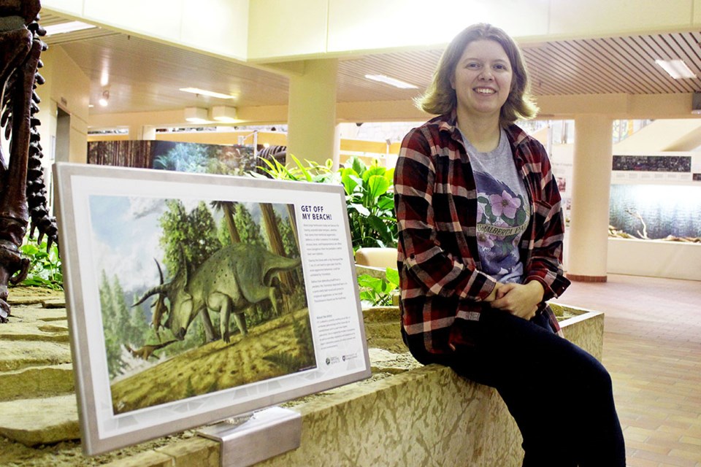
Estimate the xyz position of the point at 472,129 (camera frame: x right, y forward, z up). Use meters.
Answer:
(0.40, 2.39, 0.34)

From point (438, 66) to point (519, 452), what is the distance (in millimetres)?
1481

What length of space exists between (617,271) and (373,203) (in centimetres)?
1302

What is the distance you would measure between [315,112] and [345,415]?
8.58 meters

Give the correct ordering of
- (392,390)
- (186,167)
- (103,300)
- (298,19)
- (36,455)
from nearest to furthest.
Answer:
(103,300)
(36,455)
(392,390)
(298,19)
(186,167)

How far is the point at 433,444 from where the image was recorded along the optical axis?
6.90 ft

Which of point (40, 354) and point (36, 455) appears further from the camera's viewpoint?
point (40, 354)

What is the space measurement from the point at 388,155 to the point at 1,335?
18629mm

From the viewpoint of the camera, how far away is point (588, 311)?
3.93 m

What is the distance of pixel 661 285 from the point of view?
549 inches

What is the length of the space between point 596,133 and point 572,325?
11341mm

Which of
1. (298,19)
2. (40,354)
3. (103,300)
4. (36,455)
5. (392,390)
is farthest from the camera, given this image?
(298,19)

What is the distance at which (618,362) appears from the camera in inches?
231

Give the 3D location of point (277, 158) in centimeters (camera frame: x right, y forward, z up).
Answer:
(-135, 1357, 139)

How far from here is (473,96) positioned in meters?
2.33

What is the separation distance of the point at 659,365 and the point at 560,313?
8.15ft

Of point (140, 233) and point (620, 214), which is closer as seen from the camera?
point (140, 233)

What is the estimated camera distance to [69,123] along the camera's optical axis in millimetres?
12898

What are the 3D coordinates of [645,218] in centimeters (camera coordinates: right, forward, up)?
(694, 1725, 35)

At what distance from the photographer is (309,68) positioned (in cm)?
1005

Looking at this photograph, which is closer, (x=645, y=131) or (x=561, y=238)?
(x=561, y=238)

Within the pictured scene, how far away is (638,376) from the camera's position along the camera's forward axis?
530 centimetres

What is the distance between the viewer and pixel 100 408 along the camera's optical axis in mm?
1154
